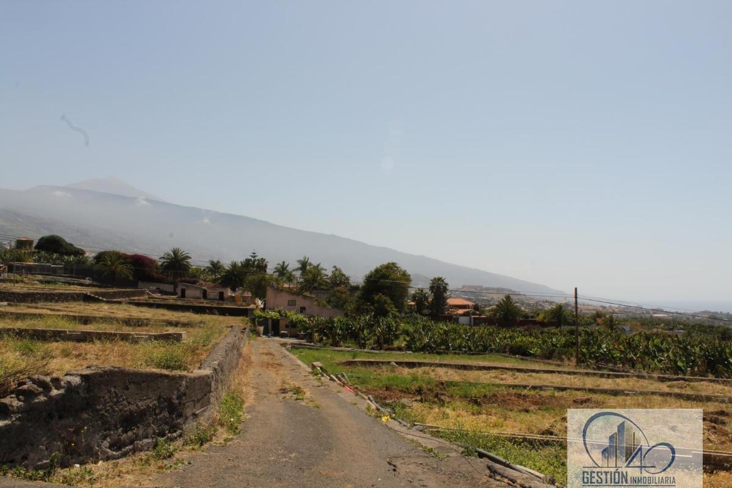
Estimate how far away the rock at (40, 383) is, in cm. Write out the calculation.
Edges: (31, 376), (53, 388)
True size ≈ 30.7 cm
Apparent size = √((53 − 31)² + (388 − 376)²) = 25 px
Focal length ≈ 500 px
Depth = focal length × true size / apparent size = 500 × 30.7 / 25 = 614.0 cm
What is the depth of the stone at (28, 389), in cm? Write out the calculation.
Edges: (14, 392), (43, 389)
True size ≈ 34.5 cm
Apparent size = √((43 − 14)² + (392 − 389)²) = 29 px
Depth = focal length × true size / apparent size = 500 × 34.5 / 29 = 594.8 cm
